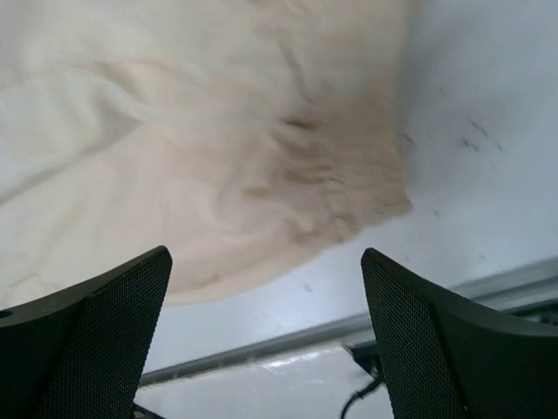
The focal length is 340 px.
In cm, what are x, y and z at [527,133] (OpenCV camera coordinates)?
(14.4, -4.7, 19.6)

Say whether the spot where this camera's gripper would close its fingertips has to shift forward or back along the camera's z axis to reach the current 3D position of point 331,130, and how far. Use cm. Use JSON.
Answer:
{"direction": "forward", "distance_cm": 6.2}

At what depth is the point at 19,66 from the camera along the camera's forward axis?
21.0cm

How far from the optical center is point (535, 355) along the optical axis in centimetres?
4.9

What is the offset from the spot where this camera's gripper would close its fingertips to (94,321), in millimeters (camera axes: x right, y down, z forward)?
(-42, 11, -61)

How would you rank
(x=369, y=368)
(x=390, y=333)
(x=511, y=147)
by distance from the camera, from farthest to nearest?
(x=369, y=368) → (x=511, y=147) → (x=390, y=333)

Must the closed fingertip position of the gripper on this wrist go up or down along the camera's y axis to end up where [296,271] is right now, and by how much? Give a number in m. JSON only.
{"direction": "down", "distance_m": 0.033}

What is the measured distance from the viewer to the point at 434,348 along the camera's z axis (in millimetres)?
80

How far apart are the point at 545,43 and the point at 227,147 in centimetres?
18.1

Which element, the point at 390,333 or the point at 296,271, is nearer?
the point at 390,333

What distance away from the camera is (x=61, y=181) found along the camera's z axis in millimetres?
269

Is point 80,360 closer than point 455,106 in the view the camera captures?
Yes

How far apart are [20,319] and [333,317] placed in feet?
0.996

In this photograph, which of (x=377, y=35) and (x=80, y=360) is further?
(x=377, y=35)

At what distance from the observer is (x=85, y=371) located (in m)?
0.085

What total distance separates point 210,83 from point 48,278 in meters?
0.264

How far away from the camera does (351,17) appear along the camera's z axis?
0.558ft

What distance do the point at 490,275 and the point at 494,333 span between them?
256 millimetres

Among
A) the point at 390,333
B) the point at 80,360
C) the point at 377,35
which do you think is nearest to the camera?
the point at 80,360

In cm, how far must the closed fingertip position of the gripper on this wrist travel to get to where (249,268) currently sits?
16.3

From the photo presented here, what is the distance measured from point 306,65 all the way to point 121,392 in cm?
17.3

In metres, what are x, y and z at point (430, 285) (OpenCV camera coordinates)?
(0.044, 0.021, 0.100)

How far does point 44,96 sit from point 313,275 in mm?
240

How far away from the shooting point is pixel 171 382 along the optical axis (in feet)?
1.628

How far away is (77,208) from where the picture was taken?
0.941 feet

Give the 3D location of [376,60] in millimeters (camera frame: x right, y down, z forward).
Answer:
(52, -82, 182)

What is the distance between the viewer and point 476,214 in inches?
9.34
